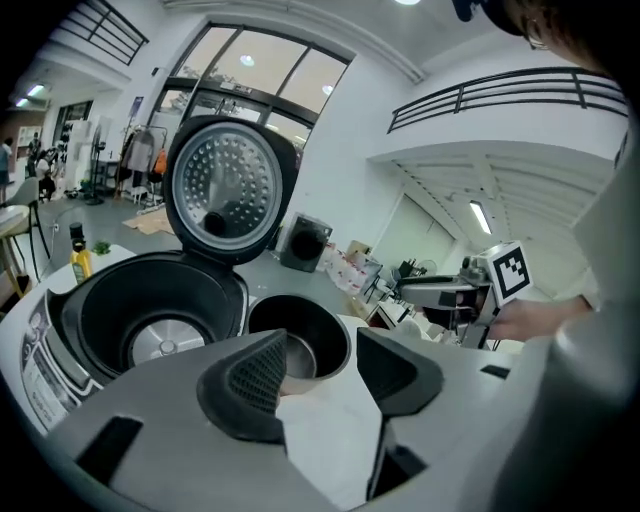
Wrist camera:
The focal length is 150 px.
Which of the two, pixel 400,167 or pixel 358,311, is further from the camera? Tell me briefly. Comparing how far pixel 400,167 and pixel 358,311 are from the camera, the farther is pixel 400,167.
What's the additional depth of pixel 359,221 compared with pixel 417,299? Tell me briefly. The camera's distance to pixel 359,221 is greater than its distance to pixel 417,299 by 3.01 m.
how far past pixel 190,319 is pixel 332,281, depth-wise
Tell me briefly. The extra depth of pixel 332,281 over pixel 190,319 is 2.50 m.
depth of pixel 445,247
Tell me briefly. Measured from the camera, pixel 445,247 is 4.45 m away.
Now find how far pixel 332,281 is from pixel 417,299. Tell me briefly. The segment joining pixel 417,299 and pixel 332,281 has a length of 2.61 m.
